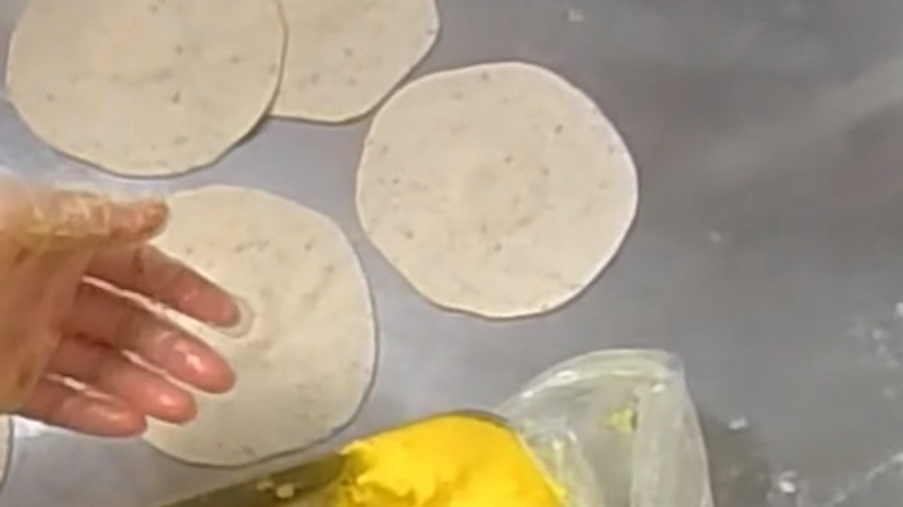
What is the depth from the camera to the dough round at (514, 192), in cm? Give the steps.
Edges: (355, 192), (639, 192)
Actual size across the view ≈ 13.3 cm
Apparent size = 639 - 355 = 284 px
Focal length ≈ 1270 px
Depth = focal length × actual size / apparent size = 1270 × 13.3 / 284 = 59.5 cm
